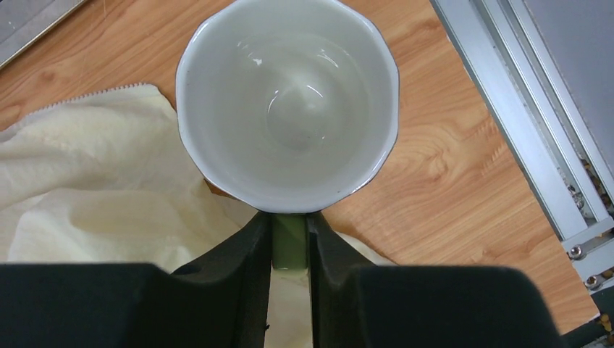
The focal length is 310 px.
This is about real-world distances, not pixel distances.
[request] How far from the spot at (54, 82) is the spot at (400, 249)?
[reply] Close to 28.5 cm.
[request] distance from the spot at (285, 59) to the spot at (400, 35)?
[reply] Straight line: 13.3 cm.
[request] What's the camera's distance to the spot at (400, 249)?
[reply] That's 23.5 cm.
[request] how far is it the spot at (216, 37) to the spot at (223, 64)
[reply] They're about 1.0 cm apart.
